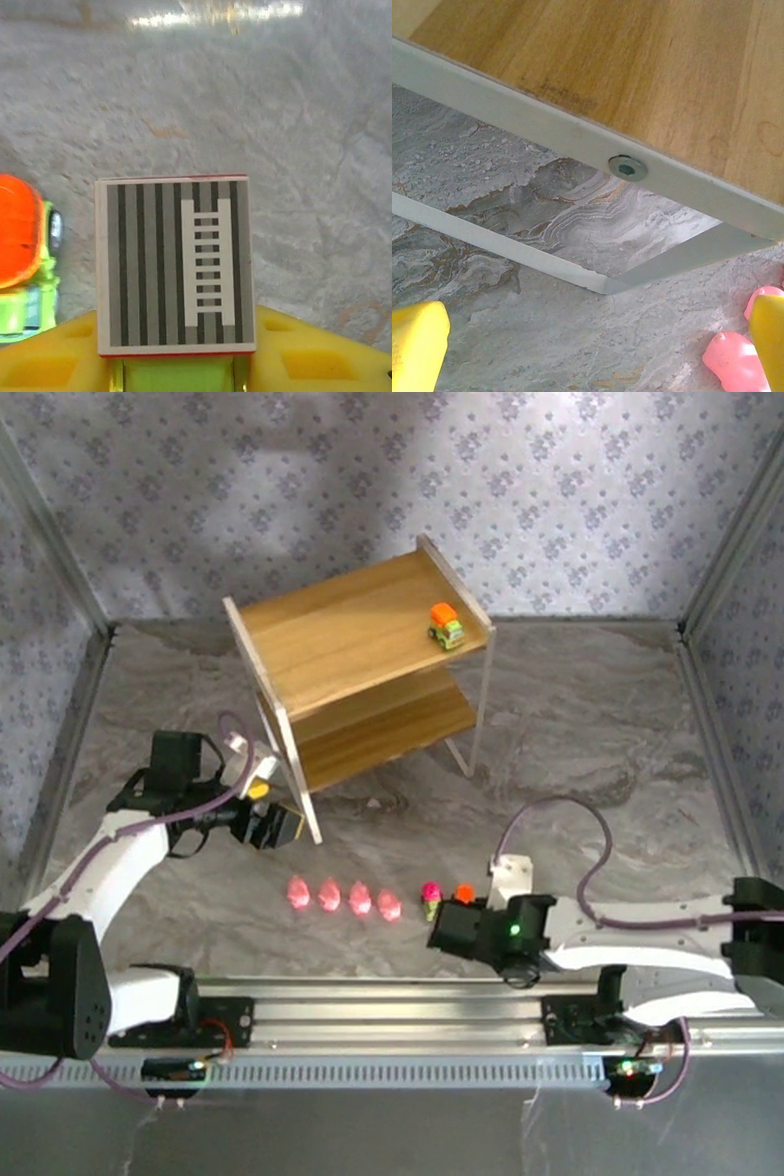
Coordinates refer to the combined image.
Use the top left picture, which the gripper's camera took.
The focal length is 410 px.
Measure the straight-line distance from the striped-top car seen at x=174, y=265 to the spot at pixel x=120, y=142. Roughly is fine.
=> Around 78 millimetres.
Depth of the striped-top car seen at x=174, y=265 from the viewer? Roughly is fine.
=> Its depth is about 67 millimetres.
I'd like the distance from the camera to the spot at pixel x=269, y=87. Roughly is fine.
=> Somewhere near 141 millimetres.
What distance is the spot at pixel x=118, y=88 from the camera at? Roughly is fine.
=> 138 millimetres from the camera.
